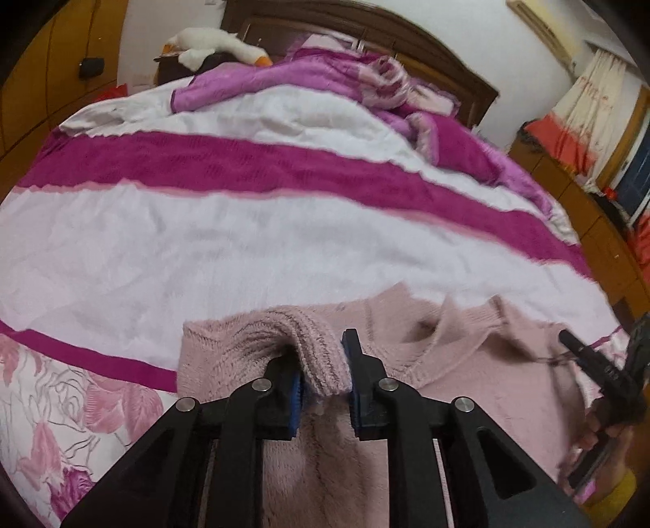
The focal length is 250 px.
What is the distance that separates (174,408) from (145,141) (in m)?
0.40

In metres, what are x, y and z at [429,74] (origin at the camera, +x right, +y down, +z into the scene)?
(0.711, -1.348, 1.194)

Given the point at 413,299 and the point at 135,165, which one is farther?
the point at 135,165

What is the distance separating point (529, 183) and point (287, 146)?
2.305 feet

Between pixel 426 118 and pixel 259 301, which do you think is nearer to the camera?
pixel 259 301

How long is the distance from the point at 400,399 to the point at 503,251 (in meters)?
0.38

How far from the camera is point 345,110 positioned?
413 millimetres

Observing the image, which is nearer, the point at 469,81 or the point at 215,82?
the point at 215,82

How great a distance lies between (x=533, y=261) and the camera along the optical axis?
0.37 metres

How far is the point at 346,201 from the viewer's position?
257mm

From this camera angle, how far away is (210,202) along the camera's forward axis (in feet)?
0.73

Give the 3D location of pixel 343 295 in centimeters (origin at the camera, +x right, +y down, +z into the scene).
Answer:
(1.4, 1.8, 19.8)

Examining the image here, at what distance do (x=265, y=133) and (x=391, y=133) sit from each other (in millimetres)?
285

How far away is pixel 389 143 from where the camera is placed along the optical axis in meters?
0.46

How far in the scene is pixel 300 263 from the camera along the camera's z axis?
0.673 ft

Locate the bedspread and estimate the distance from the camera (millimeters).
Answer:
(203, 244), 187 millimeters

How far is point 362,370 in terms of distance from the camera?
0.282 feet

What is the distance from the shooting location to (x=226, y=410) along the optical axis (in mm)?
67
